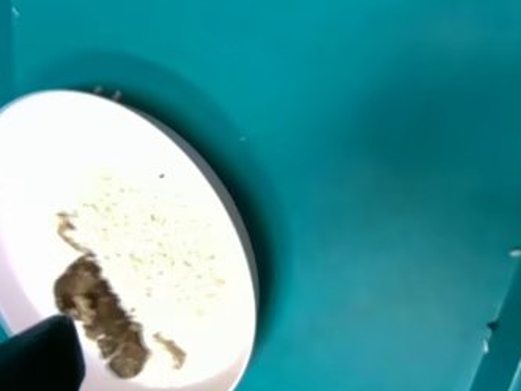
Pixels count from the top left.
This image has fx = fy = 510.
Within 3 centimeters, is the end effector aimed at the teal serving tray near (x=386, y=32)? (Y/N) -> N.
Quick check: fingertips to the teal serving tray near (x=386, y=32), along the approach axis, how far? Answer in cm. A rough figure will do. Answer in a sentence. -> The teal serving tray near (x=386, y=32) lies ahead of the gripper tips, along the gripper axis, by 13 centimeters.
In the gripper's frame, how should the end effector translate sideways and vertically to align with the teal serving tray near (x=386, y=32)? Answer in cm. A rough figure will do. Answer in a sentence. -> The alignment correction needed for the teal serving tray near (x=386, y=32) in the end effector's frame is 2 centimeters right and 3 centimeters up.
